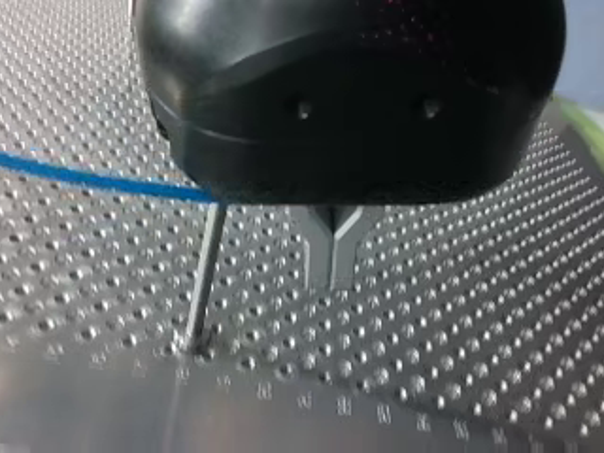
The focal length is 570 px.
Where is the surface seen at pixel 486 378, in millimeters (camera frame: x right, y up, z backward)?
(102, -85, -321)

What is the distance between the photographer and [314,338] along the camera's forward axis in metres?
0.314

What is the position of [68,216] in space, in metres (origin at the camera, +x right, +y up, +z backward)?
(-0.144, 0.006, -0.351)

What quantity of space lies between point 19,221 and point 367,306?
21.3 centimetres

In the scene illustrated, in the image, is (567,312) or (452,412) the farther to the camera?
(567,312)

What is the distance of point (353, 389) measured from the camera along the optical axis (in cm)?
29.1

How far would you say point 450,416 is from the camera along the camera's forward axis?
292 mm

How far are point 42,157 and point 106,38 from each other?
0.258 metres

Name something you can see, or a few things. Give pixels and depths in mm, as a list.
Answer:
- thin post [202, 274]: 264 mm

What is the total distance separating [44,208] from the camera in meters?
0.351

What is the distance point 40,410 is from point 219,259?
0.140m

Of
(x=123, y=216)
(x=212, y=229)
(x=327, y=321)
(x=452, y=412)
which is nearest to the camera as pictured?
(x=212, y=229)

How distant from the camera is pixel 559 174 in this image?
0.592m

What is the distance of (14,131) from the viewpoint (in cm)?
41.5

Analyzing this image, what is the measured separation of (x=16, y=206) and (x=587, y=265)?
1.358 ft

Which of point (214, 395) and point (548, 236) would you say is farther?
point (548, 236)

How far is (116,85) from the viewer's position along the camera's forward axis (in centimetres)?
51.9

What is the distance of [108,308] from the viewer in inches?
11.64
